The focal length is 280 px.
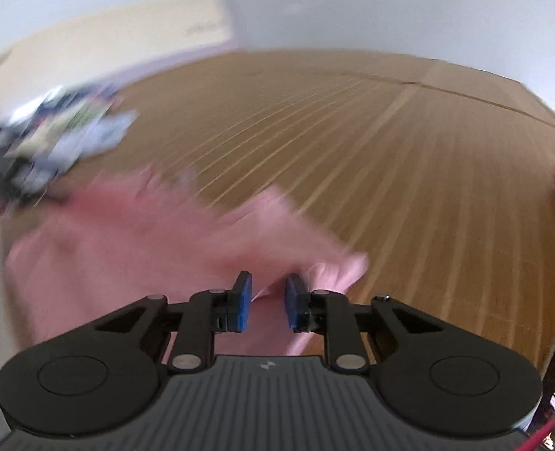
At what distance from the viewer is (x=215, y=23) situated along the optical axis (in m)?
1.70

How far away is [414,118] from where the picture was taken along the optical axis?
41.1cm

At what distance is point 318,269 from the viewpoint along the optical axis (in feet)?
0.52

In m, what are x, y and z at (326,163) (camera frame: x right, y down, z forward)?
(0.057, -0.073, 0.316)

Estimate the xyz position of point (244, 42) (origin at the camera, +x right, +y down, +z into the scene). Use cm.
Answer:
(-26.6, -147.3, 187.9)

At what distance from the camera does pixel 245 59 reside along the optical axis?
1.23 m

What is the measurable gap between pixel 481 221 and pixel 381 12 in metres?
1.63

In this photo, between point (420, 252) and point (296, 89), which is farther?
point (296, 89)

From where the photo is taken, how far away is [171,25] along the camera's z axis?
4.722 ft

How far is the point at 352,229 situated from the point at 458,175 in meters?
0.17

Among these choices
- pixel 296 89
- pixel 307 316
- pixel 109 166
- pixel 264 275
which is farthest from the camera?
pixel 296 89

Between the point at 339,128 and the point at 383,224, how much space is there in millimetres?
219

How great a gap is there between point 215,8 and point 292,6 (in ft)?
2.14

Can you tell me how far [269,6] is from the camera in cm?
157.1

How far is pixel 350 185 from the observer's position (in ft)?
0.91

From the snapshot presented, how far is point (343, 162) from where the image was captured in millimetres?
315

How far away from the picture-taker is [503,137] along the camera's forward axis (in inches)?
13.65

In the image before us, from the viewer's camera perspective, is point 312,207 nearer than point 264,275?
No

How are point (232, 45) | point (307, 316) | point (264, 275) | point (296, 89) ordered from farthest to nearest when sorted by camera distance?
point (232, 45)
point (296, 89)
point (264, 275)
point (307, 316)

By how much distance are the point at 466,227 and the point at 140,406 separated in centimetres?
26.5

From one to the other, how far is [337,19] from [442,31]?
2.235 ft

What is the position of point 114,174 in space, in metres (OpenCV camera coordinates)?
(-0.256, -0.079, 0.378)
